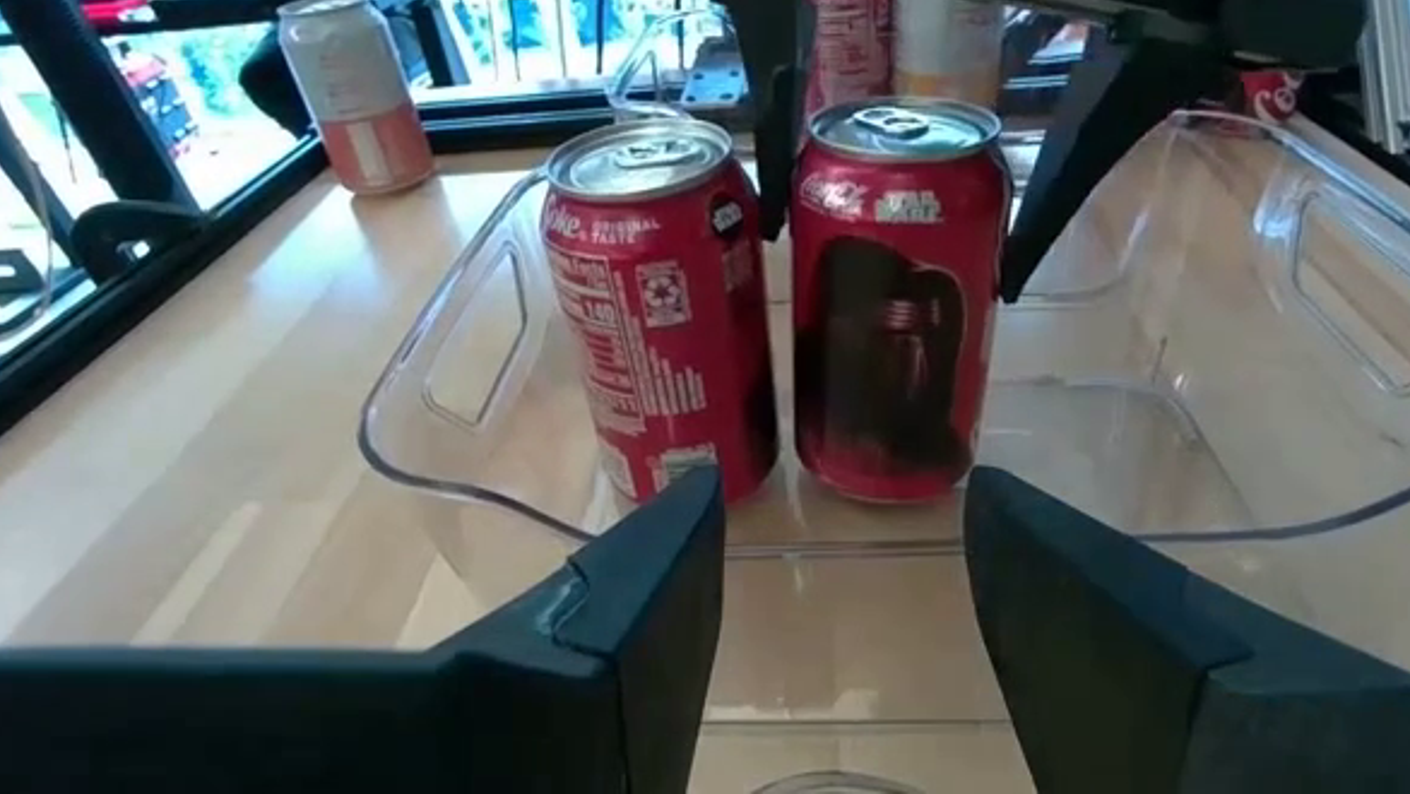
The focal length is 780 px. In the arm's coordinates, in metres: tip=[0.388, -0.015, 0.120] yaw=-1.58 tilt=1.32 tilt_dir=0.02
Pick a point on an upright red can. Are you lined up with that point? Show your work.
Upright red can: pixel (901, 299)
Spot straight below the gripper: below the image
Offset right in the image ~ 0.029 m
Offset up in the image ~ 0.109 m
Image right, in the arm's axes = (cos(yaw), sin(yaw)) = (cos(-1.58), sin(-1.58)) = (-0.009, -1.000)
Image up, in the arm's axes = (-sin(yaw), cos(yaw)) = (1.000, -0.009)
Move = offset right * image right + offset up * image up = 0.029 * (-0.009, -1.000) + 0.109 * (1.000, -0.009) = (0.109, -0.030) m
Goal = tip + move = (0.388, -0.015) + (0.109, -0.030) = (0.497, -0.045) m
Length of the move = sqrt(0.109**2 + (-0.030)**2) = 0.113 m
Lined up (within 0.02 m)? 0.113 >= 0.02, so no
